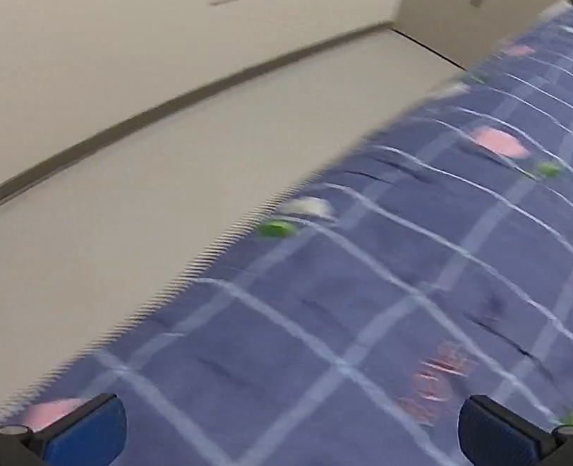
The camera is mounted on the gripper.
Tell me: the blue checked bedspread located at [358, 277] or pixel [32, 63], which is nearer the camera?
a: pixel [32, 63]
b: the blue checked bedspread located at [358, 277]
Answer: b
I need to know if pixel [232, 373] is closer than 0.51 metres to the camera.
a: Yes
b: No
Answer: a
Which is nearer to the camera, would you say: pixel [326, 37] or pixel [116, 181]?
a: pixel [326, 37]
b: pixel [116, 181]
Answer: b
Is pixel [500, 151] at a shallower depth than pixel [237, 11]?
a: No
b: Yes
Answer: b
Where along the depth axis is pixel [178, 188], counting from the camera?
a: 1.041 metres
b: 2.794 metres
c: 1.705 metres
d: 0.635 metres
Answer: a
